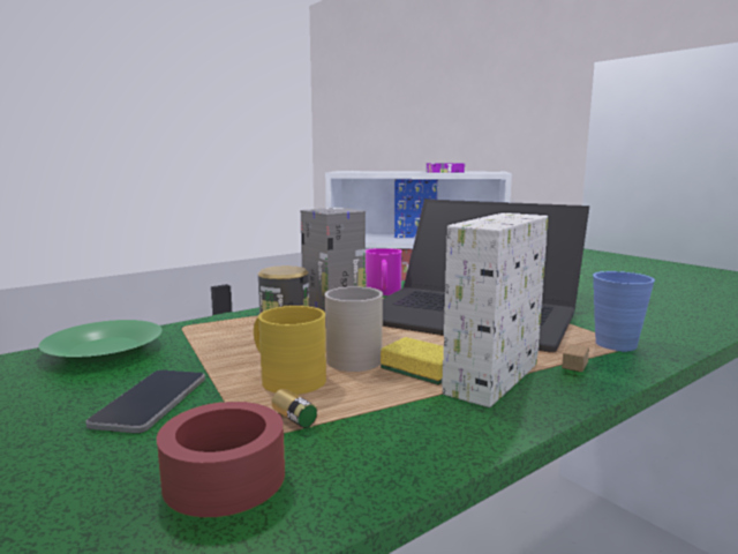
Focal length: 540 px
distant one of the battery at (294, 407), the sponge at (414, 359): the sponge
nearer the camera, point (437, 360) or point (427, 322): point (437, 360)
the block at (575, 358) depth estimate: 0.71 m
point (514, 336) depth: 0.64 m
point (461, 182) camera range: 2.03 m
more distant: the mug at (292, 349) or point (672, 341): point (672, 341)
